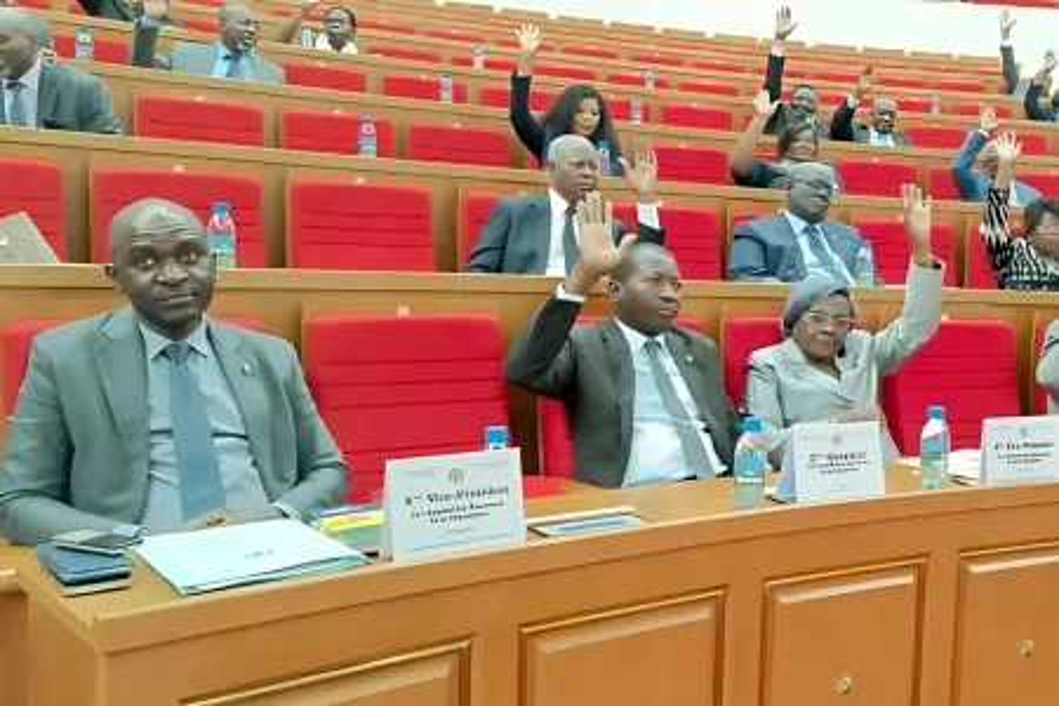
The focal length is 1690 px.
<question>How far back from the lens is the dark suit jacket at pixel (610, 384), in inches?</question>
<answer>167.8 inches.</answer>
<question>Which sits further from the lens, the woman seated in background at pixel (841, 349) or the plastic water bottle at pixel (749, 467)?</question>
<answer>the woman seated in background</answer>
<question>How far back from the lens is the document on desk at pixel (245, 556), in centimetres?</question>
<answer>It's 287.5 centimetres away.</answer>
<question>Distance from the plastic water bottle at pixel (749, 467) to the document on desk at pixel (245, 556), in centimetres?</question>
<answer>Somewhere around 109.2 centimetres.</answer>
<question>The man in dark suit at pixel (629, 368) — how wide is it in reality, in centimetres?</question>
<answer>Around 44.9 centimetres across.</answer>
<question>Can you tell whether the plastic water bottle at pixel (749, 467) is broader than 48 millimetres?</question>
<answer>Yes.</answer>
